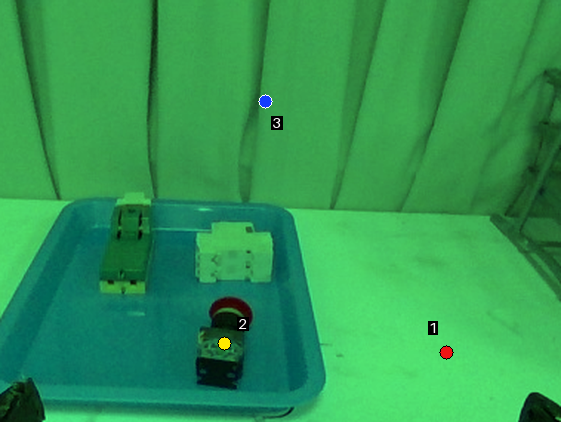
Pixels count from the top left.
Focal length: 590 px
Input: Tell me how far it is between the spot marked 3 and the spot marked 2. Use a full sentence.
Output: A string stretched from the spot marked 3 to the spot marked 2 would measure 0.311 meters.
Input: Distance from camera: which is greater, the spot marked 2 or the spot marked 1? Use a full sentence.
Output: Between the spot marked 2 and the spot marked 1, the object deeper in the scene is the spot marked 1.
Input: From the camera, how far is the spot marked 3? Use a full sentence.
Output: The distance between the lens and the spot marked 3 is 0.674 meters.
